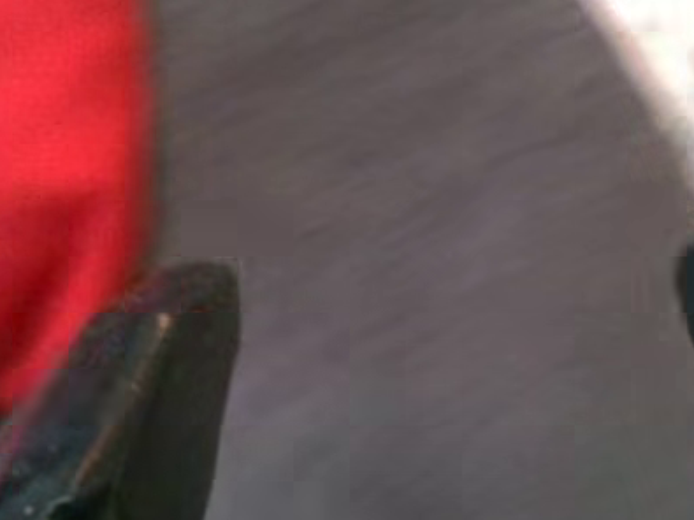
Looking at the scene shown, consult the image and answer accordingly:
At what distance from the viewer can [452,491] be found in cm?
16.5

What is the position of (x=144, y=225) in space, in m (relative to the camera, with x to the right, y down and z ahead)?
(-0.055, -0.009, 0.191)

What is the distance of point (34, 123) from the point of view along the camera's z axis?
0.178 meters

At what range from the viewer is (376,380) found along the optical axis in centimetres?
17.6

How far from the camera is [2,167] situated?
0.168m

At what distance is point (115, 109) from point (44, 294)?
0.055m

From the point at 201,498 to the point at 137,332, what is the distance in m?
0.024

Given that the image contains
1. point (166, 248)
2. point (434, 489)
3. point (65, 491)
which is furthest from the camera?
point (166, 248)

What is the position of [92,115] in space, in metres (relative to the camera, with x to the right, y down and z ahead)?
(-0.068, -0.039, 0.188)

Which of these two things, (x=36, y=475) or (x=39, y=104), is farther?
(x=39, y=104)

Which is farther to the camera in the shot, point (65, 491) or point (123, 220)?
point (123, 220)

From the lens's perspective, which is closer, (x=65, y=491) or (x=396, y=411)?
(x=65, y=491)

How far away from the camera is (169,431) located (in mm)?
70

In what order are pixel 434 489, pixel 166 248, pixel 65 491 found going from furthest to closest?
pixel 166 248 → pixel 434 489 → pixel 65 491

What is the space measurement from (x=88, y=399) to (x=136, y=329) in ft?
0.033

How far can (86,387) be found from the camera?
0.212 feet

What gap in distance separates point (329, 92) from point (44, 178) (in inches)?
3.41

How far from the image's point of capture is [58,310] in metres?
0.169

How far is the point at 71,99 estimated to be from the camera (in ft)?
0.612

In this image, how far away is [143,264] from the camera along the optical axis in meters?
0.187

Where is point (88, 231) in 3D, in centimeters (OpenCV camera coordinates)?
(-6.4, -0.7, 17.4)

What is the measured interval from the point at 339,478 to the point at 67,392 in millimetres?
111
